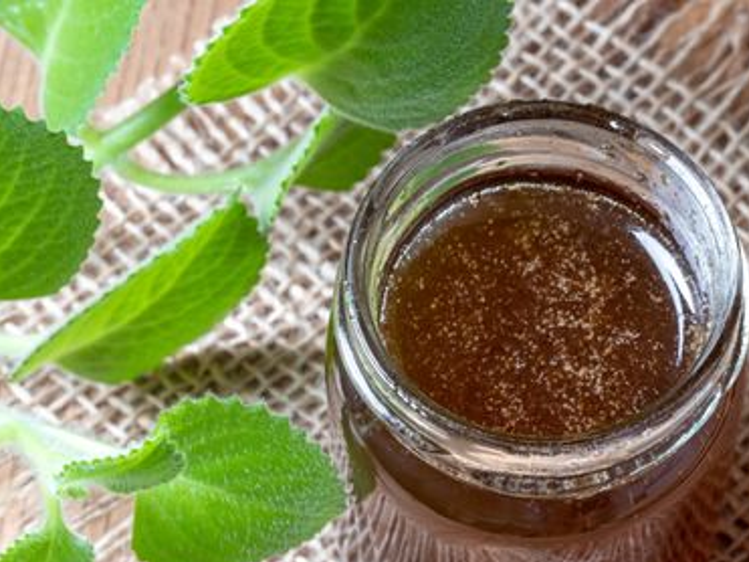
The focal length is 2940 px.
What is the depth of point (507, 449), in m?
0.449
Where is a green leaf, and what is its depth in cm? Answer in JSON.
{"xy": [160, 302], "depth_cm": 51.4}
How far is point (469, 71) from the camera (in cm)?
49.5
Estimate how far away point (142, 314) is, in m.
0.515
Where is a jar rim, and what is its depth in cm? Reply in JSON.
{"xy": [515, 449], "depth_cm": 44.9}
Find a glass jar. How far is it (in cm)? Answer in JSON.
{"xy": [525, 498], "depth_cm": 46.2}
